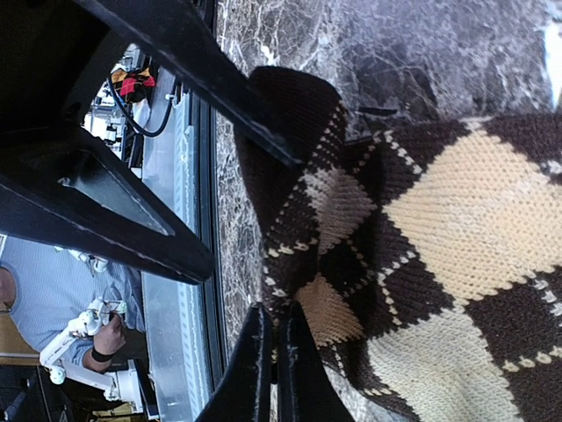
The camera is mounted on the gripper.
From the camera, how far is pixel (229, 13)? 0.216 m
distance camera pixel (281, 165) 0.074 m
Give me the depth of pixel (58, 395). 2.094 m
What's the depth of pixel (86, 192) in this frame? 0.089 m
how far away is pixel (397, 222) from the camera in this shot 0.071 m
